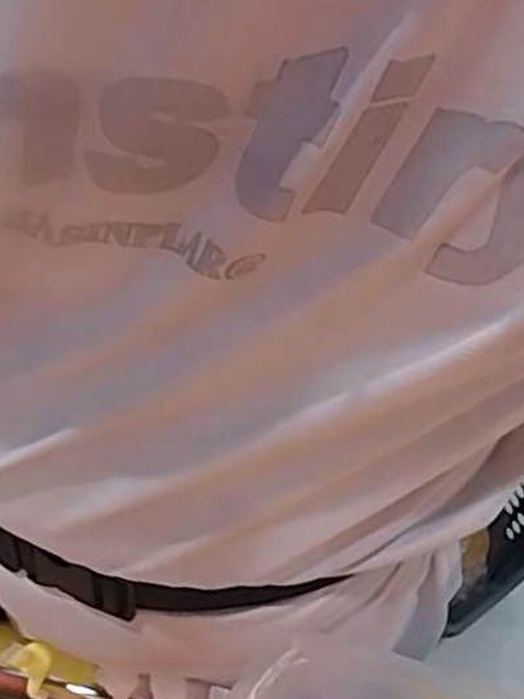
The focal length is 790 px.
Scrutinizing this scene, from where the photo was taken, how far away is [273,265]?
0.224 m

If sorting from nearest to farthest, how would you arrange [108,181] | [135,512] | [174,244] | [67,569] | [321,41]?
[321,41], [108,181], [174,244], [135,512], [67,569]

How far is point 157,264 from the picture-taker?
0.771 ft

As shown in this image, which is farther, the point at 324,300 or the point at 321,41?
the point at 324,300

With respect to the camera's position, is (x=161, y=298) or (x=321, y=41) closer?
(x=321, y=41)

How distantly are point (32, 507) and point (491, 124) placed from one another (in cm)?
22.2

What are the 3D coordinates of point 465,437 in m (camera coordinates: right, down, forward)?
(0.073, 0.032, 0.280)

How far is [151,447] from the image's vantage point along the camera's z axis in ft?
0.890

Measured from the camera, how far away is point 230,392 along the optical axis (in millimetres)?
251

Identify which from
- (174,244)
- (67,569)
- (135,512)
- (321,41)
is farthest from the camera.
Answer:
(67,569)

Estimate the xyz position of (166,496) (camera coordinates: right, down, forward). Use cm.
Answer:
(-3.4, 5.4, 28.5)

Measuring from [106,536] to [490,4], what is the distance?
0.724 feet

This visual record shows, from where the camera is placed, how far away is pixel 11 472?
12.07 inches

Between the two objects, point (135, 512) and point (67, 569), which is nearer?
point (135, 512)

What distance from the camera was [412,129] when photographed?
7.82 inches

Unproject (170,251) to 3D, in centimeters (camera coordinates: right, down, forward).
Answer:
(-2.6, -2.7, 23.4)

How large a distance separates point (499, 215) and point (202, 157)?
78 mm

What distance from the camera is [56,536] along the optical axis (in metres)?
0.321

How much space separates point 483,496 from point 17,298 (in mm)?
223

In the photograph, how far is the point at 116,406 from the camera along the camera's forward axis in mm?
265

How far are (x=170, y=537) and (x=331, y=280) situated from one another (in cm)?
13.3

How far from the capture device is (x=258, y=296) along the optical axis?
0.754 feet
